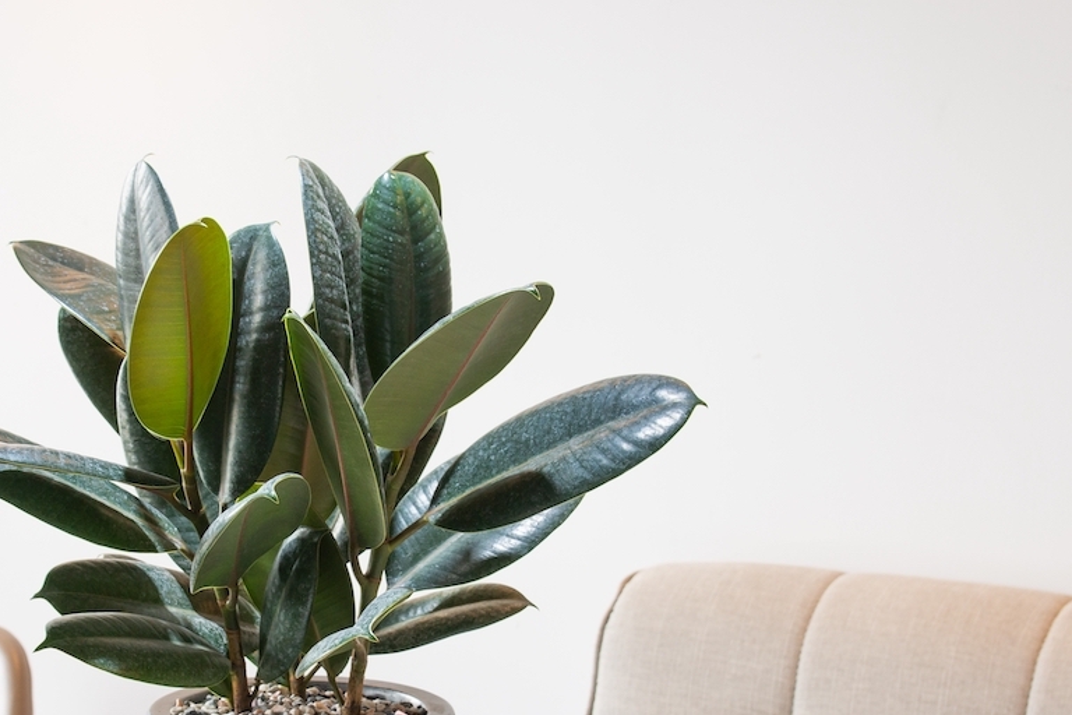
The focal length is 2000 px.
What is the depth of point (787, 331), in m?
2.095
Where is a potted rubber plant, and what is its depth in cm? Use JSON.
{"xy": [296, 578], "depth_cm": 136.0}
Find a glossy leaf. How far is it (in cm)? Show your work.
Location: (249, 369)
Edge pixels: (229, 503), (265, 225)
Span in the image = √((265 - 229)² + (503 - 225)²) = 280 px
Real span ≈ 19.1 cm
Distance from the camera = focal length × real span / span in the image = 2000 × 19.1 / 280 = 136.4 cm
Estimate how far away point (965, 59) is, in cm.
196.2
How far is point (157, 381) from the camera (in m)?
1.299
